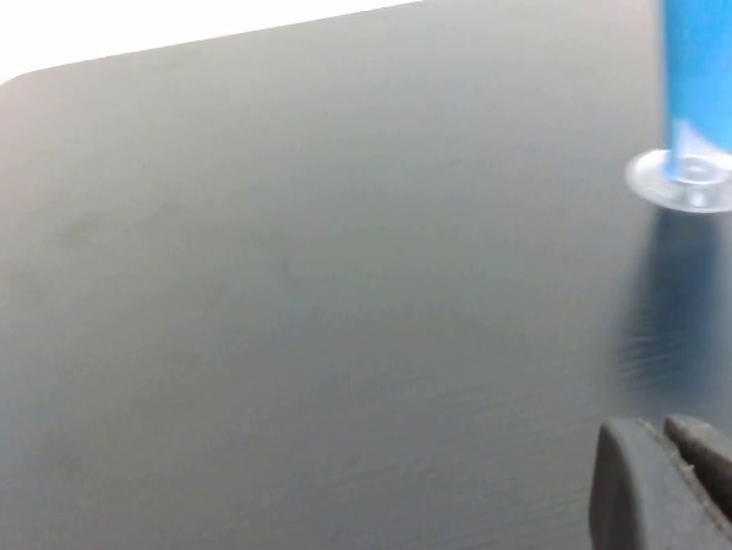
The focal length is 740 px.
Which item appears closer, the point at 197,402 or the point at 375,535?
the point at 375,535

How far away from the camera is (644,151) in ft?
1.193

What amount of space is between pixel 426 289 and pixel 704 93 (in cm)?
13.2

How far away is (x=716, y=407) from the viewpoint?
23.0 cm

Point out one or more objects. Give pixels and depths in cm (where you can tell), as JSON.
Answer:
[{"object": "bare black table", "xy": [295, 300], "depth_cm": 29.7}, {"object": "tall blue glass", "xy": [704, 98]}]

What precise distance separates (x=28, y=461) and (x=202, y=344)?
7.0 cm

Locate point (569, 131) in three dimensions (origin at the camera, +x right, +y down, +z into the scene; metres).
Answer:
(0.106, -0.074, 0.388)

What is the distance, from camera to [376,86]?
465mm

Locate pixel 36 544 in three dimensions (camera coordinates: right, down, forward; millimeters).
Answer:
(-94, 77, 214)

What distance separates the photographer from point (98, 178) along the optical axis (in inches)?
15.84

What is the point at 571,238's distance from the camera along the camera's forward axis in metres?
0.312

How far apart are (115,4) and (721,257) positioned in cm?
47.3

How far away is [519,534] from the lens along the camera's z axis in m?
0.201

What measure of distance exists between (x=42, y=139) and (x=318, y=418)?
0.304m

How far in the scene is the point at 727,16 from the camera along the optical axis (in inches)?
10.41

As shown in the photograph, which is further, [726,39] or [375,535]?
[726,39]

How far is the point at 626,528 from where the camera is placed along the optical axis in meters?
0.097

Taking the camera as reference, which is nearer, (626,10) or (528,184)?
(528,184)
